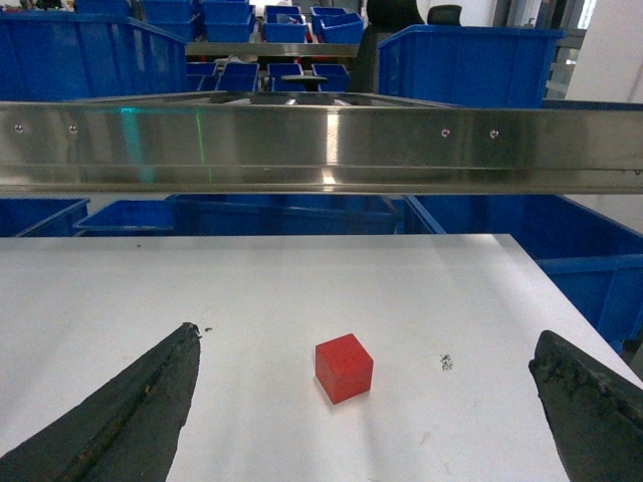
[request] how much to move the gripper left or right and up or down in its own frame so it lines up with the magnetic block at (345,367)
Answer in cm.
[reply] right by 0.1 and down by 16.6
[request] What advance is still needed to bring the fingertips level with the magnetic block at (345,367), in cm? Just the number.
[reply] 14.9
